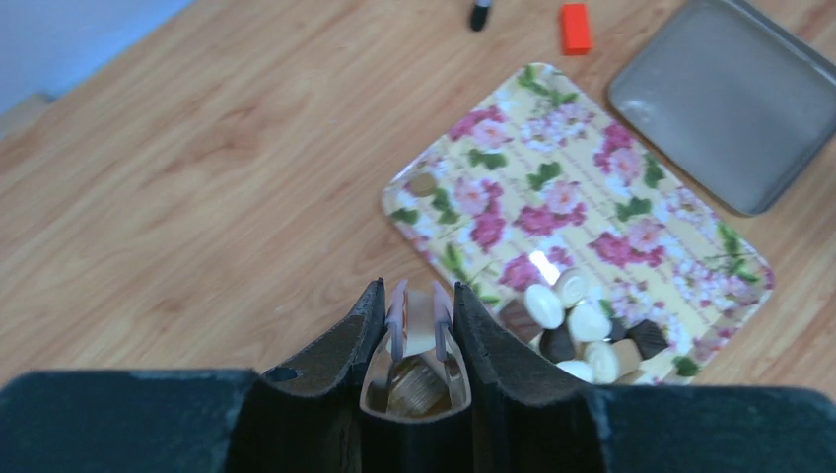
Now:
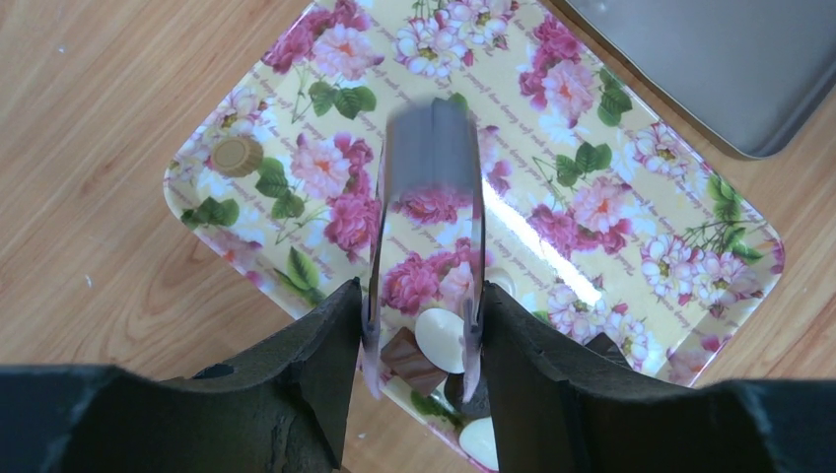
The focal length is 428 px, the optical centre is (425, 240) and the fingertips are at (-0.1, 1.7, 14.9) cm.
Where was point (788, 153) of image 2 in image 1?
[773, 216]
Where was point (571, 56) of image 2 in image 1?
[626, 145]
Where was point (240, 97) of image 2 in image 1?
[431, 152]
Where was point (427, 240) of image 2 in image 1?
[532, 245]
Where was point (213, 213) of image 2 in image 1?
[404, 216]
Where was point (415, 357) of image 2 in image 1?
[523, 314]
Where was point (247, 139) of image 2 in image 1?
[430, 176]
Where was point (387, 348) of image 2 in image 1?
[504, 309]
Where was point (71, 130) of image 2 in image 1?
[330, 163]
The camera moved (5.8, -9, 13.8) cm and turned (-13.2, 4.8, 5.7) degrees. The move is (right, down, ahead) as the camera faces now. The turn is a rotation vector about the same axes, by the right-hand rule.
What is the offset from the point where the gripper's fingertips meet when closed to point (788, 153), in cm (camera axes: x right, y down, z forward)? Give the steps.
In image 1: (773, 216)
Lens distortion: small
With the camera's turn undone = (773, 216) rotated by (13.2, -4.8, -5.7) degrees = (723, 86)
Shift in y = 86 - 153 = -67 px
Pixels from centre = 86 - 240 = -154 px
Depth = (focal length * move down - pixels from centre * move ahead) / shift = (428 * (-9) - (-154) * 13.8) / (-67) = (-3852 - (-2125.2)) / (-67) = -1726.8 / (-67) = 25.8 cm
Right of the camera ~ 22.2 cm
Down from the camera ~ -5.3 cm
Offset = (right, down, depth) - fingertips = (22.2, -5.3, 25.8) - (-0.1, 1.7, 14.9) = (22.3, -7.0, 10.9) cm
Between the fingers? no
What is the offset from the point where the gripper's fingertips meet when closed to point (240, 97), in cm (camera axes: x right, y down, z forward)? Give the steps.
In image 1: (431, 152)
Lens distortion: small
With the camera's turn undone = (431, 152) rotated by (13.2, -4.8, -5.7) degrees = (379, 43)
Shift in x = 379 - 240 = 139 px
Pixels from centre = 379 - 425 = -46 px
Depth = (focal length * move right - pixels from centre * move ahead) / shift = (428 * 5.8 - (-46) * 13.8) / 139 = (2482.4 - (-634.8)) / 139 = 3117.2 / 139 = 22.4 cm
Right of the camera ~ -9.8 cm
Down from the camera ~ -7.6 cm
Offset = (right, down, depth) - fingertips = (-9.8, -7.6, 22.4) - (-0.1, 1.7, 14.9) = (-9.7, -9.3, 7.5) cm
Between the fingers? no
